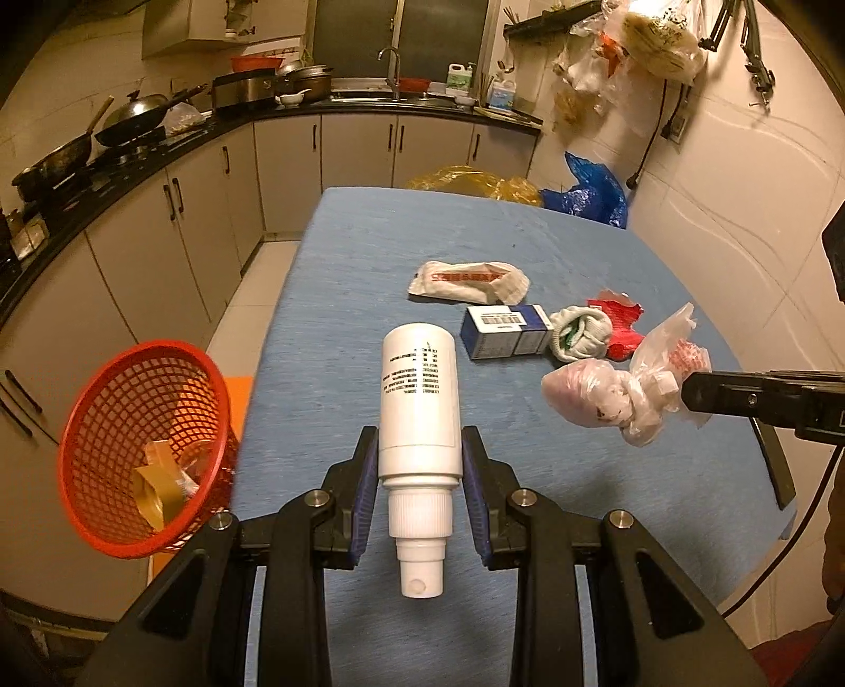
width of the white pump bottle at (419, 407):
2.7 cm
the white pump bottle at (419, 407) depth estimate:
10.7 cm
